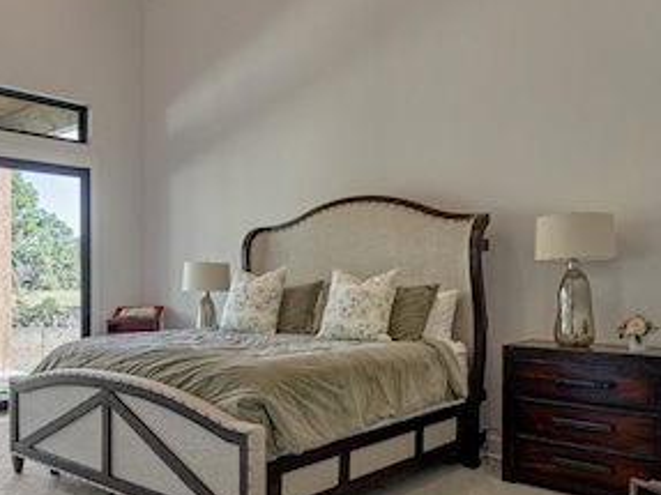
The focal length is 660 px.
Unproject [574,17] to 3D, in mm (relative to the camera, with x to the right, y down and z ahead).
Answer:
(1512, -1438, 4394)

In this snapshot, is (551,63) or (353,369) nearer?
(353,369)

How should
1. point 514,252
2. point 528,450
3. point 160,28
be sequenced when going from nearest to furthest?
point 528,450 < point 514,252 < point 160,28

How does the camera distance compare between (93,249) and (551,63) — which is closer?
(551,63)

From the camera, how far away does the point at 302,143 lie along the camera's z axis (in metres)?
5.62

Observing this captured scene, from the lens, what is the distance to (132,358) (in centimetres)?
333

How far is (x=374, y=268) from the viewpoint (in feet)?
16.2

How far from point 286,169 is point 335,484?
3.15 meters

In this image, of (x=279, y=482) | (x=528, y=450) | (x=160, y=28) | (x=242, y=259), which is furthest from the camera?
(x=160, y=28)

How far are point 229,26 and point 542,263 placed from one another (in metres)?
3.66

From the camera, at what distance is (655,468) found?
3450 mm

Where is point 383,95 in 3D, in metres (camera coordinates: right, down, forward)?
(0.38, -1.15, 5.17)

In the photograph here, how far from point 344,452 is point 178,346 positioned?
1.08 meters

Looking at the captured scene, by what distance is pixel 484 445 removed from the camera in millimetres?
4483

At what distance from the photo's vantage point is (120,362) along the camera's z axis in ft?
10.9

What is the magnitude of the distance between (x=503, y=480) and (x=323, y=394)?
4.87 ft

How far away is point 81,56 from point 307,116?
249 cm

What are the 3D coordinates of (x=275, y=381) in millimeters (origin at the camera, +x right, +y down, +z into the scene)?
(-259, 605, 2931)

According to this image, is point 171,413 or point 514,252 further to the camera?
point 514,252

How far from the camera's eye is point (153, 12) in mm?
6920

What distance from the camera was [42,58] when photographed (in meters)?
6.03

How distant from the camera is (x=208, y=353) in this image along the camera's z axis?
3352mm

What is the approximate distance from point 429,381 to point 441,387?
0.44 feet
